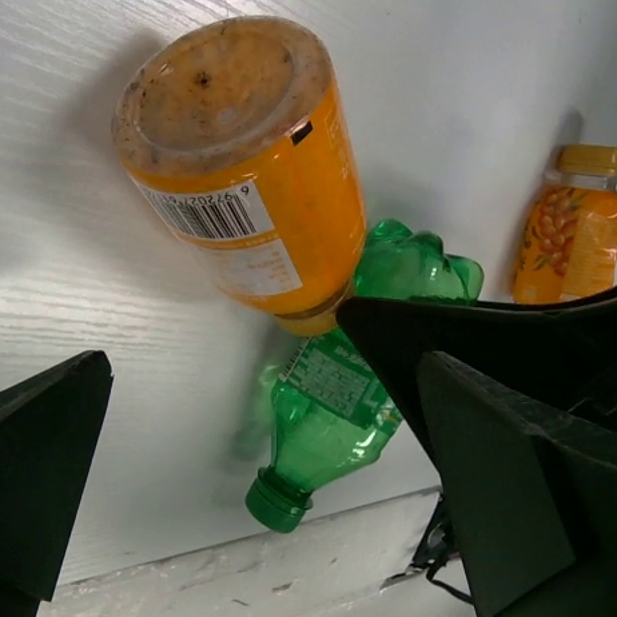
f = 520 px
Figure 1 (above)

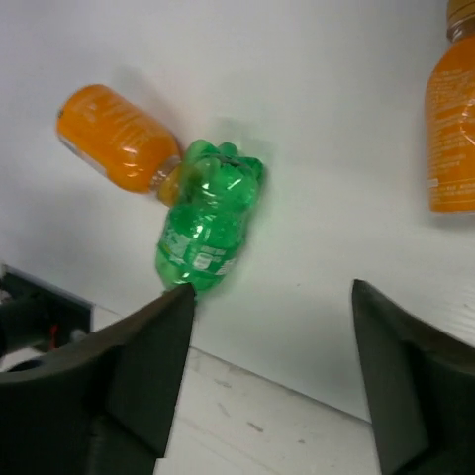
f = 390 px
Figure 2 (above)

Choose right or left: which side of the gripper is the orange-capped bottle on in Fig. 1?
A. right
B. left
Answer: A
